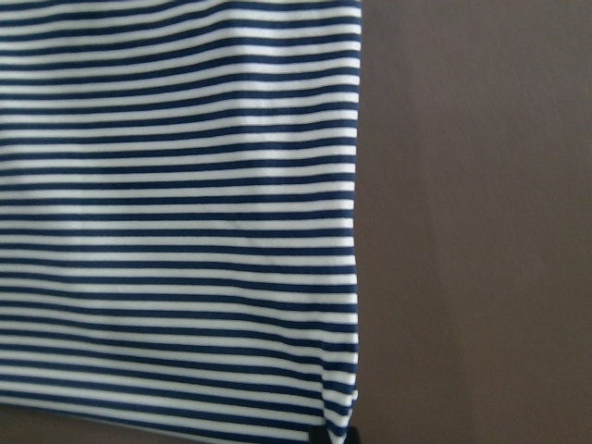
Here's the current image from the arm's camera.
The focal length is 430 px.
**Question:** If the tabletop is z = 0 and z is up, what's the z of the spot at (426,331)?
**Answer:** 0.0 centimeters.

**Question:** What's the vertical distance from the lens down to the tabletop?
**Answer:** 18.2 centimeters.

